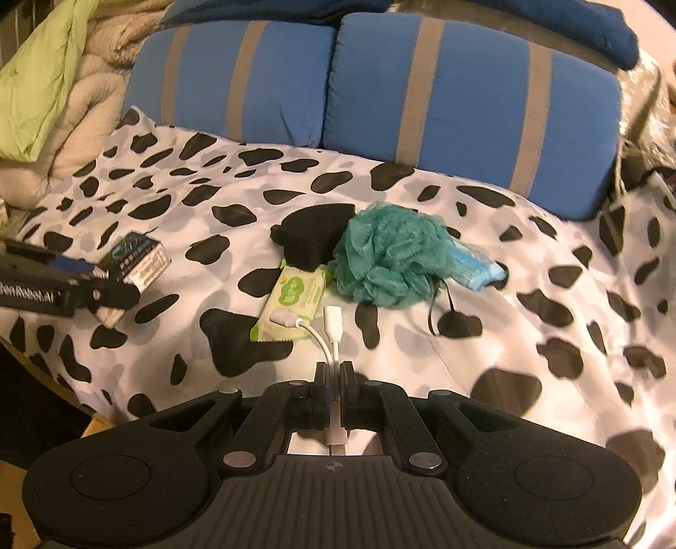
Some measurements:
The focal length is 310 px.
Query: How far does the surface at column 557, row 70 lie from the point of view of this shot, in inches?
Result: It's about 13.7 inches away.
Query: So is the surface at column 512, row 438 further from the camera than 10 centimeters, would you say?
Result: No
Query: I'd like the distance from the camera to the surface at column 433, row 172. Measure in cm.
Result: That's 54.3 centimeters.
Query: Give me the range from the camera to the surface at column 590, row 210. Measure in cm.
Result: Estimated at 44.0 centimeters.
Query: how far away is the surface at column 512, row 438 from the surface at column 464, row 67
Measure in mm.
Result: Just about 593 millimeters.
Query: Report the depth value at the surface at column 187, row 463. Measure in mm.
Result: The camera is 52 millimeters from the surface at column 187, row 463.
